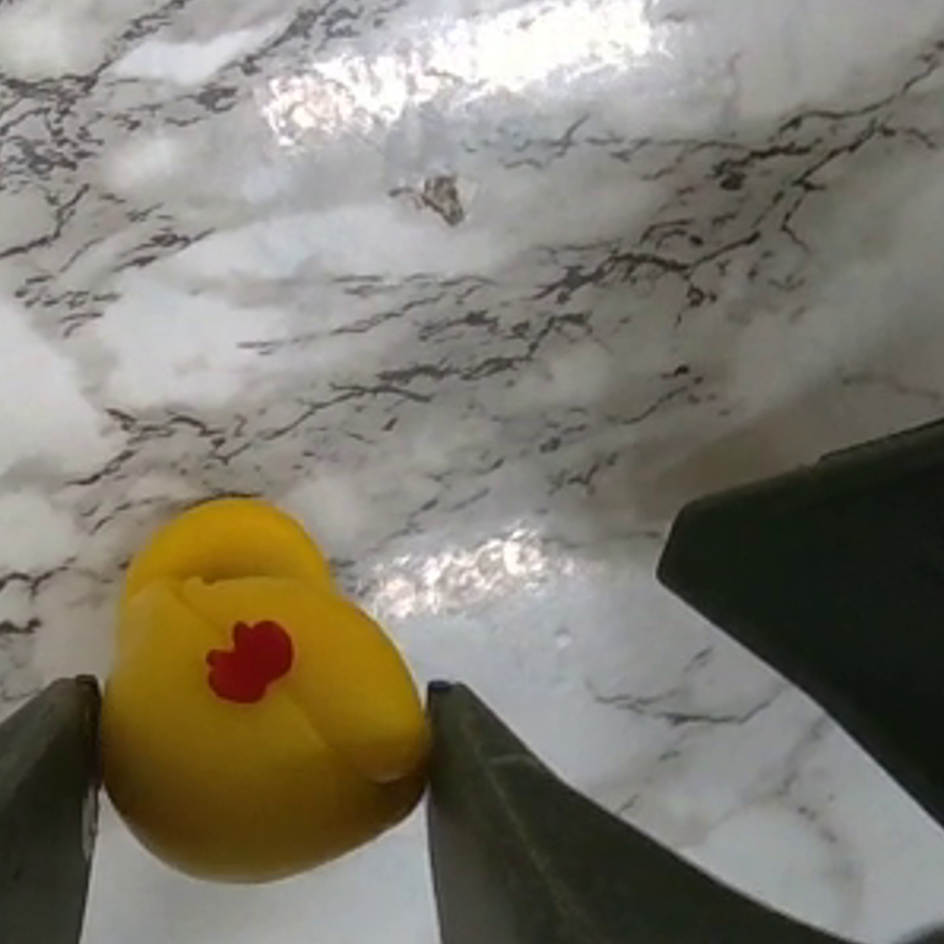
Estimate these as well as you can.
- For this image, determine the depth of the yellow toy at (264, 736). Use inches. Round it.
- 5 inches
